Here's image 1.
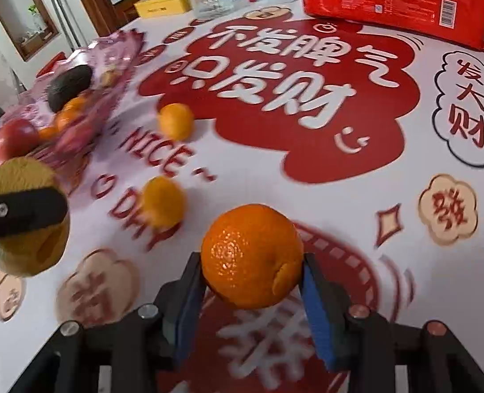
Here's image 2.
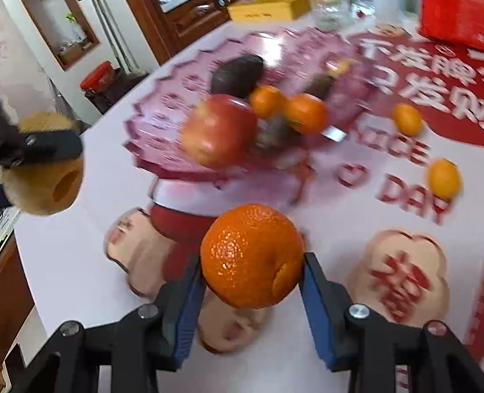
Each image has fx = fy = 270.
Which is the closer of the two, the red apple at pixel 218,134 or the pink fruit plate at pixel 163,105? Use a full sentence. Measured from the camera, the closer of the red apple at pixel 218,134 and the pink fruit plate at pixel 163,105 is the red apple.
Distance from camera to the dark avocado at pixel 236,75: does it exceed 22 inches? nope
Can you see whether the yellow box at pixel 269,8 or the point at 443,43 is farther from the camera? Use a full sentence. Of the yellow box at pixel 269,8 and the point at 443,43, the one farther from the camera is the yellow box at pixel 269,8.
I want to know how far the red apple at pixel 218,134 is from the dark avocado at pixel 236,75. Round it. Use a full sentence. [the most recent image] The straight-line distance between the red apple at pixel 218,134 and the dark avocado at pixel 236,75 is 5 inches.
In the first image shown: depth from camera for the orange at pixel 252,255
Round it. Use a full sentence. As far as I can tell, the orange at pixel 252,255 is 4 inches from the camera.
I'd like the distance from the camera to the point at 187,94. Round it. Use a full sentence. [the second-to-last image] The camera is separated from the point at 187,94 by 11 inches.
